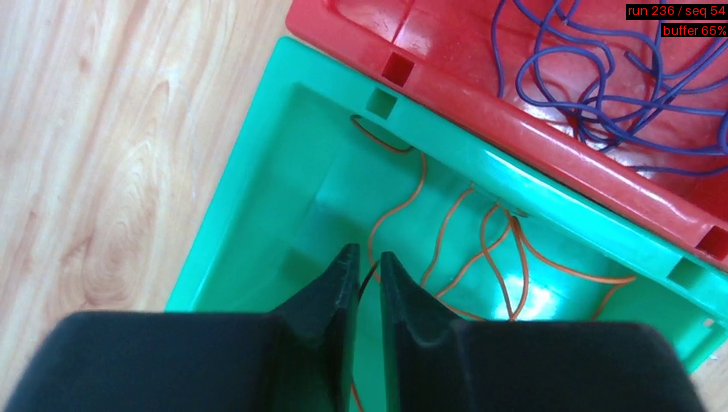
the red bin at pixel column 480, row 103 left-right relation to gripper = right
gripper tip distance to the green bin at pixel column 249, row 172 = 6.0 cm
